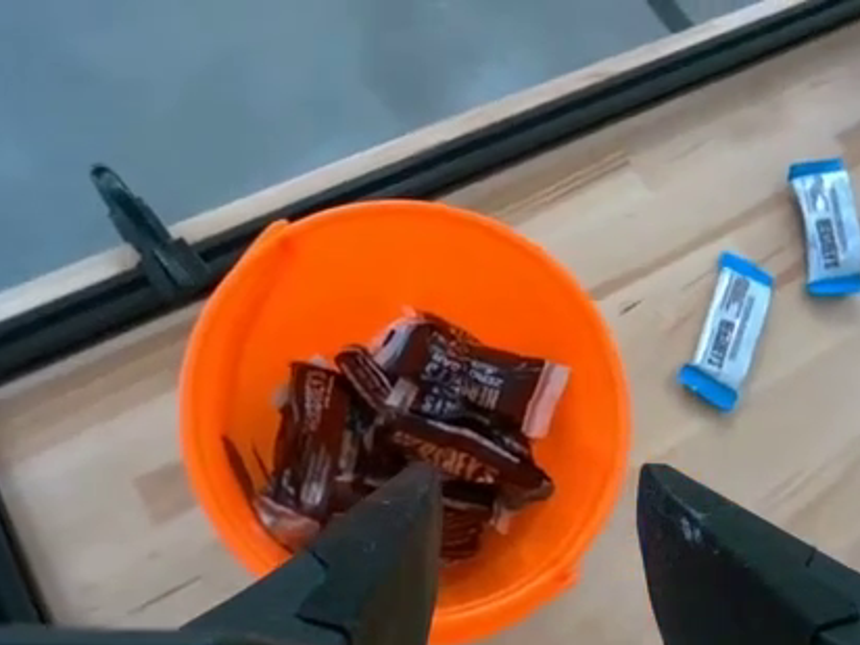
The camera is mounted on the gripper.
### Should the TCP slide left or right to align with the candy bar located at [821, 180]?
Right

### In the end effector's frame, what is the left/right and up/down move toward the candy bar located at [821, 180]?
Right 19 centimeters and up 3 centimeters

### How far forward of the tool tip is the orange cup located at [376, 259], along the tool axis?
~17 centimeters

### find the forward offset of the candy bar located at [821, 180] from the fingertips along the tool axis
~33 centimeters

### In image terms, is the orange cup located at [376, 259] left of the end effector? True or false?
True

